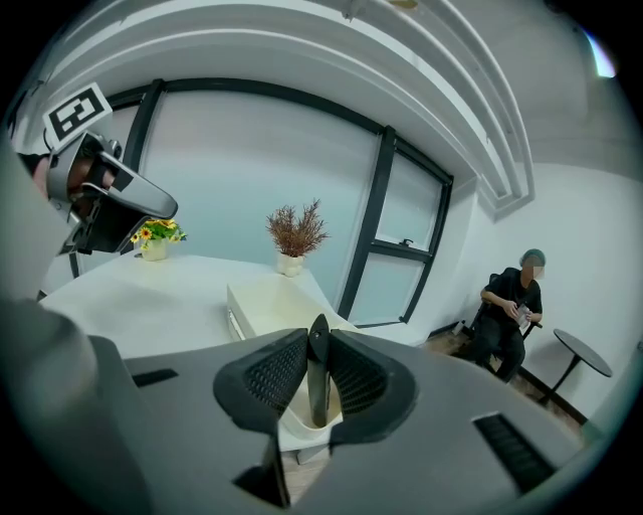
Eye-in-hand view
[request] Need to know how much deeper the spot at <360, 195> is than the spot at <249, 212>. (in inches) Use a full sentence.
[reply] Taking the spot at <249, 212> as the reference, the spot at <360, 195> is farther away by 7 in.
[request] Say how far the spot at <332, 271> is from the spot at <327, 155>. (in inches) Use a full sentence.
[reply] In the real scene, the spot at <332, 271> and the spot at <327, 155> are separated by 32 in, point to point.
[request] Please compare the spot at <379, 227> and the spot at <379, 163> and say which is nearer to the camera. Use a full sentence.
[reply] Between the spot at <379, 163> and the spot at <379, 227>, the nearer to the camera turns out to be the spot at <379, 163>.
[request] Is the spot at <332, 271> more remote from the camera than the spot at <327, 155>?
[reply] Yes.
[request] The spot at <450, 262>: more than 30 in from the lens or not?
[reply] Yes.
